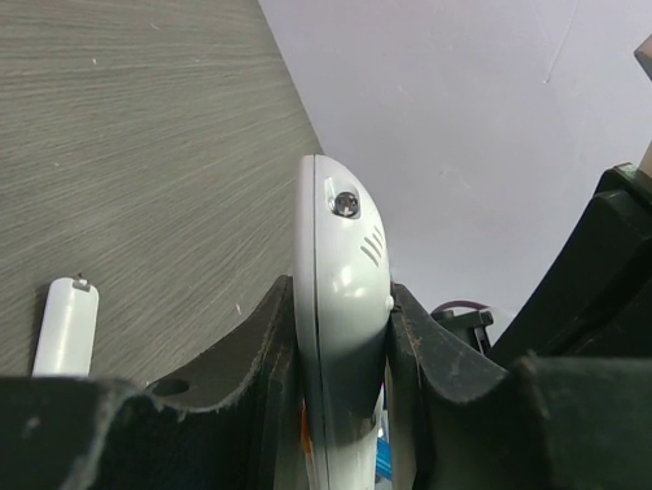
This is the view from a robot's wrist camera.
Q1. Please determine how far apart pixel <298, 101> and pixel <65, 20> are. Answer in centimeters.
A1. 37.7

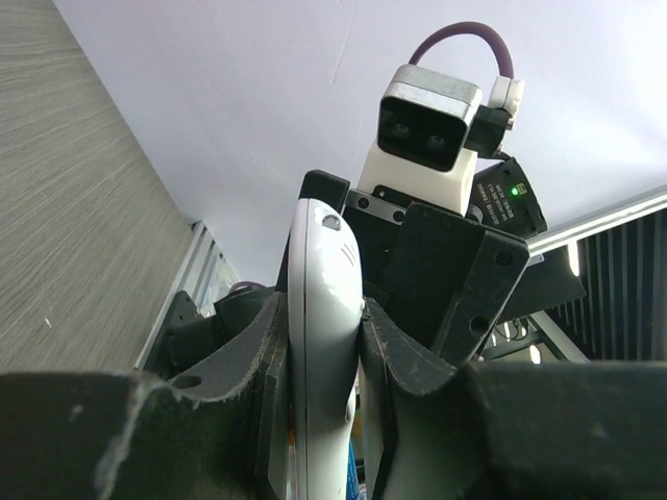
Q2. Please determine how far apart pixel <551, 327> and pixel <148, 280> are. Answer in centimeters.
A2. 479.6

